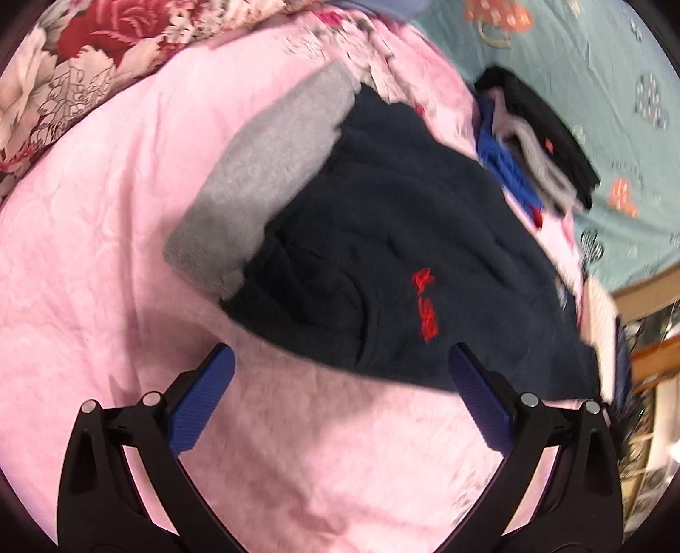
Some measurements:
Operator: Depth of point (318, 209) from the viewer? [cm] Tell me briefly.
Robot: From the lens, point (318, 209) is about 13.9 cm away.
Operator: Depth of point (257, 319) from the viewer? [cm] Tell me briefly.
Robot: From the lens, point (257, 319) is about 11.4 cm away.
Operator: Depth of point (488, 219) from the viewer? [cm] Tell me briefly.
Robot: From the lens, point (488, 219) is about 22.2 cm away.
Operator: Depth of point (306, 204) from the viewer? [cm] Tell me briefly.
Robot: From the lens, point (306, 204) is about 13.7 cm away.
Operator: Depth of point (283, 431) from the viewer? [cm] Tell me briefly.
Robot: From the lens, point (283, 431) is about 10.5 cm away.
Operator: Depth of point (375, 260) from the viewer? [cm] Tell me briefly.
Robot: From the lens, point (375, 260) is about 14.6 cm away.
